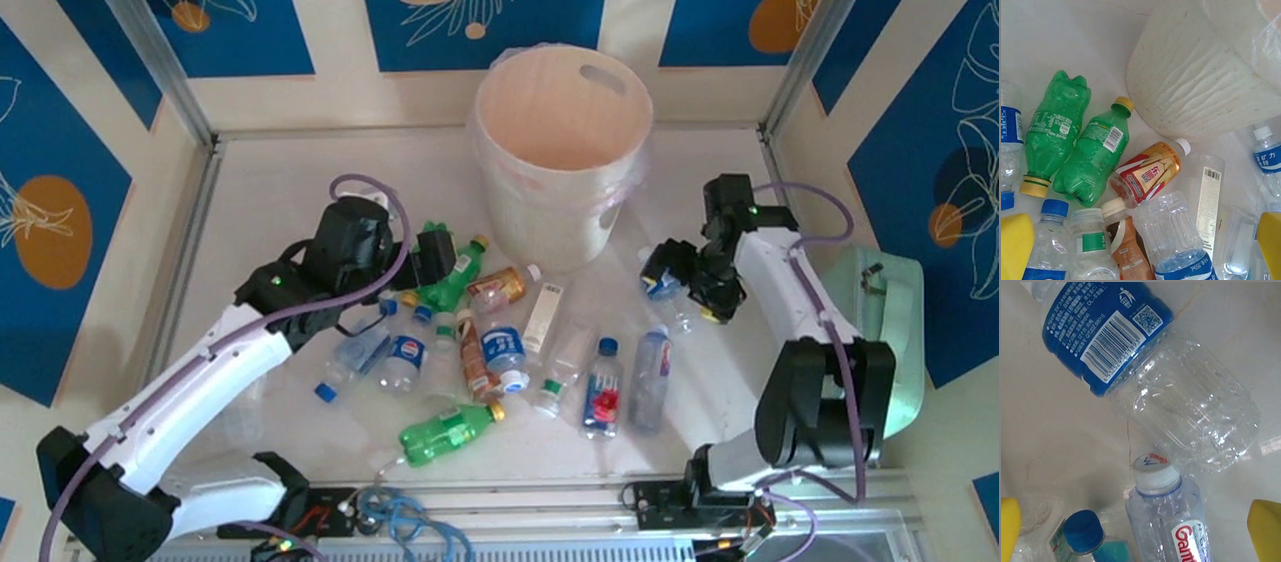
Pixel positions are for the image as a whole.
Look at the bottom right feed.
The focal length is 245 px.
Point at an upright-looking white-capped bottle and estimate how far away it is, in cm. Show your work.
Pixel: (1173, 523)
Opposite edges: (1130, 522), (1202, 508)
Size in the image = √((1202 − 1130)² + (522 − 508)²) = 73 px
Actual size ≈ 5.0 cm
Depth = focal length × actual size ÷ size in the image = 245 × 5.0 ÷ 73 = 16.8 cm
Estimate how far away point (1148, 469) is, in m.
0.161
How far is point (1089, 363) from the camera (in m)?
0.118
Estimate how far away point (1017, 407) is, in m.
0.213
